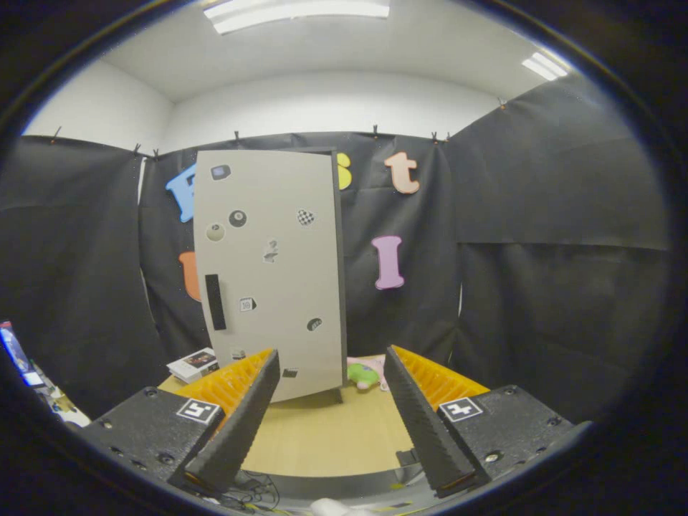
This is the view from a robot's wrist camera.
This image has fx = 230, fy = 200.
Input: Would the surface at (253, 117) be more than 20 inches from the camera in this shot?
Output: yes
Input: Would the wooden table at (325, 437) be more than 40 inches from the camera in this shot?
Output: no
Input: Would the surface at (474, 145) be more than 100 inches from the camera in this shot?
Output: no
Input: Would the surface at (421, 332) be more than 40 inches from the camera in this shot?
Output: yes
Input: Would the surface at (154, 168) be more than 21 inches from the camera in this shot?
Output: yes
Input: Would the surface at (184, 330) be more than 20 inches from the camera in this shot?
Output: yes
